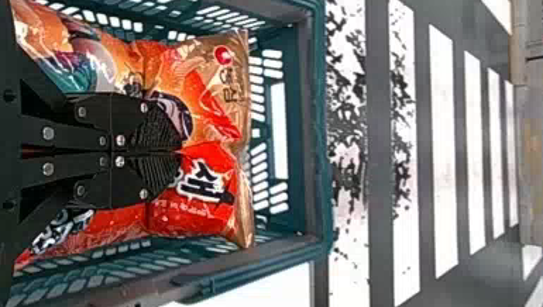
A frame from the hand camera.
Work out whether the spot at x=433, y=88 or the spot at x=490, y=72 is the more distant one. spot at x=490, y=72
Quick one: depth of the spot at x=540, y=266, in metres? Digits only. 6.09
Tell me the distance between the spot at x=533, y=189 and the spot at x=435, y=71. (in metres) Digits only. 4.26
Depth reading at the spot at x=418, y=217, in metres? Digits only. 2.41
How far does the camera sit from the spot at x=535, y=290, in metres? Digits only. 5.56
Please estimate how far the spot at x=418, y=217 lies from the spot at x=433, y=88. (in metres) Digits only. 1.17
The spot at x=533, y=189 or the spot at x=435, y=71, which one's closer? spot at x=435, y=71
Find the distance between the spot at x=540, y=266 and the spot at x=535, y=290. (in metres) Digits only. 0.83
